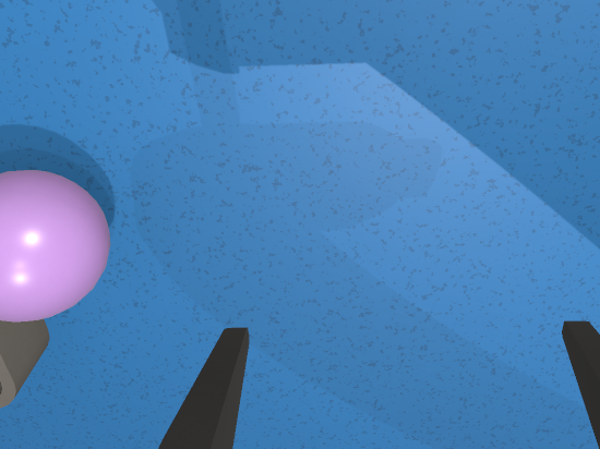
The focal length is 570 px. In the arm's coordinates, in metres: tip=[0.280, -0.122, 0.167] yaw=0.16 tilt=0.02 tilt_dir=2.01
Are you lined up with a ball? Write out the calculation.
Ball: pixel (47, 244)
Spot straight below the gripper: (386, 137)
Offset right in the picture ≈ -0.137 m
Offset up in the picture ≈ -0.017 m
Picture right, in the arm's axes = (cos(yaw), sin(yaw)) = (cos(0.16), sin(0.16)) = (0.987, 0.159)
Picture up, in the arm's axes = (-sin(yaw), cos(yaw)) = (-0.159, 0.987)
Move = offset right × picture right + offset up × picture up = -0.137 × (0.987, 0.159) + (-0.017) × (-0.159, 0.987) = (-0.133, -0.039) m
Goal = tip + move = (0.280, -0.122) + (-0.133, -0.039) = (0.147, -0.161) m
Distance to move = √((-0.133)² + (-0.039)²) = 0.139 m
Lined up (within 0.02 m)? 0.139 ≥ 0.02, so no
